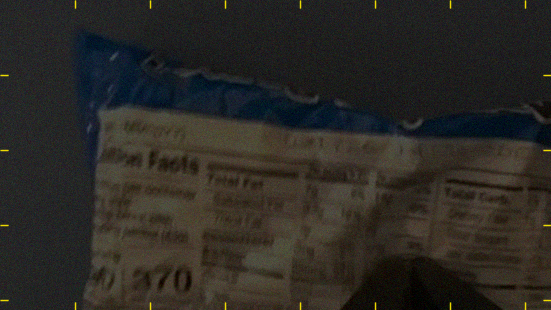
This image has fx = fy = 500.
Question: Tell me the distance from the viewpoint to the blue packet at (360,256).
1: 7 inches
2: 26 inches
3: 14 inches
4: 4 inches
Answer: 4

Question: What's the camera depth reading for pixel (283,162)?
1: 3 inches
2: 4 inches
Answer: 2

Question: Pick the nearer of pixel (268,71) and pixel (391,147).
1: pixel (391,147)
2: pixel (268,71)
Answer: 1

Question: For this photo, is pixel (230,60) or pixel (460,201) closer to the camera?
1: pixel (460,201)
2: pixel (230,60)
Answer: 1

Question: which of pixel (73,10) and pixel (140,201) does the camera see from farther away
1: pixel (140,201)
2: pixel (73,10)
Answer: 2

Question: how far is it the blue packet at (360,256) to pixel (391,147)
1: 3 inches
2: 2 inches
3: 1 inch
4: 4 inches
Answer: 3

